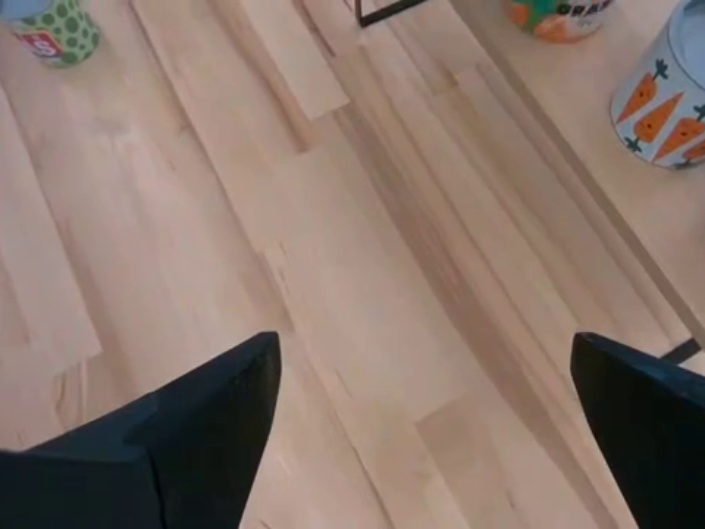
Input: Next: depth of the spot at pixel (375, 393) minus depth of the spot at pixel (630, 55). Answer in inches. Just the number.
Output: 3.9
Input: What's the distance between the spot at pixel (74, 202) and the spot at pixel (226, 184), in inches? Just the number.
Output: 5.2
Input: From this vantage point, how far off is the spot at pixel (226, 184), in inches? Just the number.
Output: 16.5
Input: please estimate depth for the spot at pixel (74, 202)
Answer in inches. Just the number.
Output: 16.7
